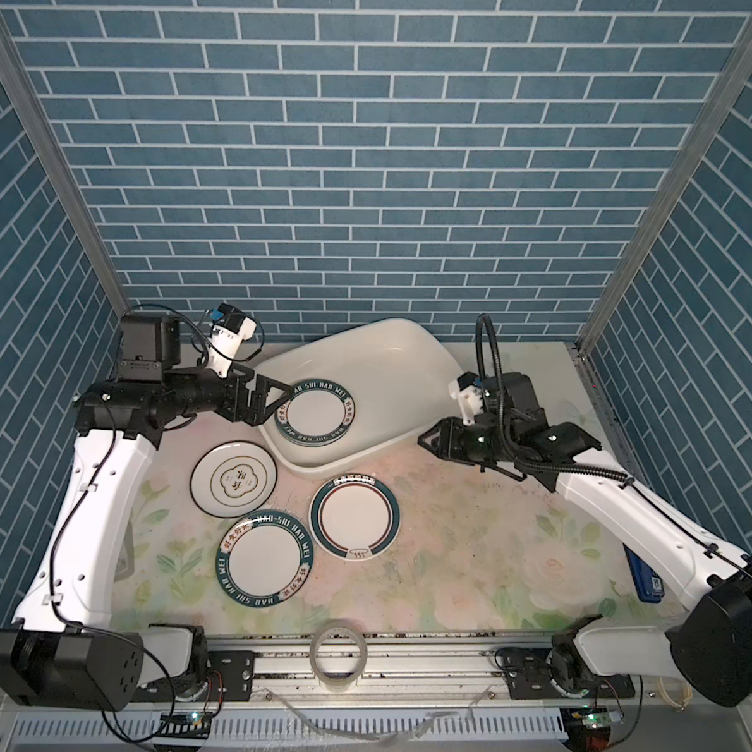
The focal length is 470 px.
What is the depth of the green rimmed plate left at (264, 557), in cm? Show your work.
Opposite edges: (230, 523), (298, 591)
True size ~ 18.0 cm
Size in the image = sqrt((298 - 230)**2 + (591 - 523)**2) = 96 px
Depth = focal length * true size / size in the image = 470 * 18.0 / 96 = 88.1 cm
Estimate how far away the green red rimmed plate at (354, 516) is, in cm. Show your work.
Opposite edges: (307, 516), (401, 516)
True size ~ 18.6 cm
Size in the image = 401 - 307 = 94 px
Depth = focal length * true size / size in the image = 470 * 18.6 / 94 = 93.0 cm
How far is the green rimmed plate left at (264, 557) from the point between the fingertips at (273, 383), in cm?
36.4
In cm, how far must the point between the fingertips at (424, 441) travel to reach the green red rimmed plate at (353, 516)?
23.3
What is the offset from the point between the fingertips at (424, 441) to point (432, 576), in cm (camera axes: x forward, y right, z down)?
5.1, 2.4, 25.6
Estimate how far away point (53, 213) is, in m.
0.91
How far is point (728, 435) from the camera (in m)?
0.81
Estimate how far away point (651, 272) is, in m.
1.01
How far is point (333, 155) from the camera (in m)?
0.89
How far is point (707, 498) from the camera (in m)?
0.86
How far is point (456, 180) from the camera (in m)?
0.93
